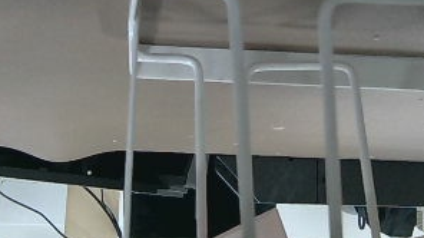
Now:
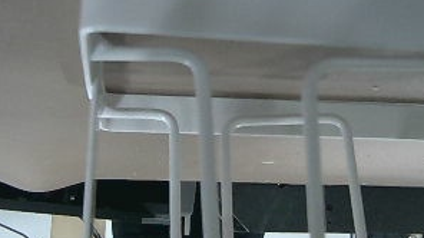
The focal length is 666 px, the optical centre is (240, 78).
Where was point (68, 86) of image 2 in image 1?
[102, 37]
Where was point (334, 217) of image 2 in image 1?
[346, 192]
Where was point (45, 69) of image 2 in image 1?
[85, 16]
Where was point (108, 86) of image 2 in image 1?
[140, 34]
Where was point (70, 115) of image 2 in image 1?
[101, 70]
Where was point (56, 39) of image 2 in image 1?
out of view
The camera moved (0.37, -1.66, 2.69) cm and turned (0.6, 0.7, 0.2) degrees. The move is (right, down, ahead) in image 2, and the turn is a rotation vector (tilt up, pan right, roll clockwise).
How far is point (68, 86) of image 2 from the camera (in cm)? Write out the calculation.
Match in image 1: (102, 37)
Lens distortion: small
With the camera's turn undone = (102, 37) rotated by (-0.6, -0.7, -0.2) degrees = (93, 44)
Shift in y = 44 − 86 = -42 px
Pixels from centre = 44 − 78 = -34 px
Depth = (focal length × move down − pixels from centre × move ahead) / shift = (666 × (-1.66) − (-34) × 2.69) / (-42) = (-1105.56 − (-91.46)) / (-42) = -1014.1 / (-42) = 24.1 cm
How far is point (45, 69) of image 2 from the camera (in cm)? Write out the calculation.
Match in image 1: (85, 16)
Lens distortion: small
With the camera's turn undone = (85, 16) rotated by (-0.6, -0.7, -0.2) degrees = (76, 23)
Shift in y = 23 − 69 = -46 px
Pixels from centre = 23 − 78 = -55 px
Depth = (focal length × move down − pixels from centre × move ahead) / shift = (666 × (-1.66) − (-55) × 2.69) / (-46) = (-1105.56 − (-147.95)) / (-46) = -957.61 / (-46) = 20.8 cm
